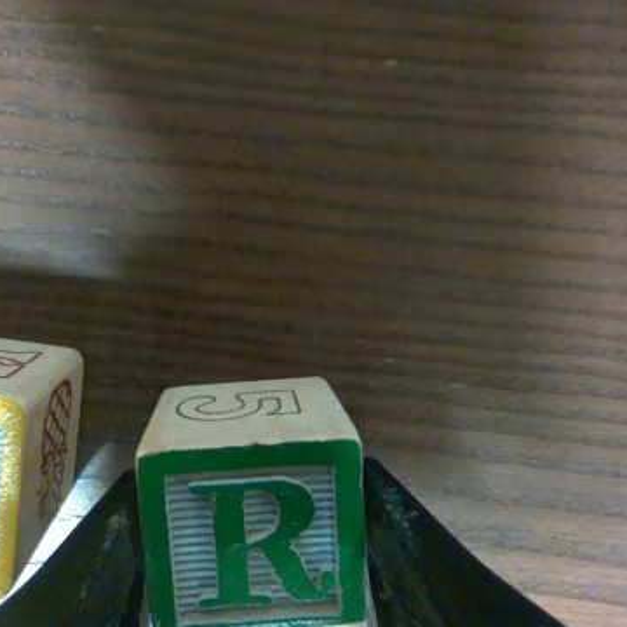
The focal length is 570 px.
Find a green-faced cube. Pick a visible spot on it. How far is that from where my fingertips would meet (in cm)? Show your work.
Where the fingertips would meet: at (237, 518), depth ≈ 9.5 cm
Green-faced cube: at (249, 467), depth ≈ 7.6 cm
Forward = object depth - fingertip depth = 7.6 - 9.5 = -1.9 cm
Right of the fingertips ≈ 0.2 cm
Down from the fingertips ≈ -1.4 cm
Straight-line distance = sqrt(forward^2 + right^2 + down^2) = sqrt((-1.9)^2 + 0.2^2 + (-1.4)^2) = 2.4 cm
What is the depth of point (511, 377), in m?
0.10
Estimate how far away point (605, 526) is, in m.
0.11
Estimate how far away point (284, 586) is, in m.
0.08
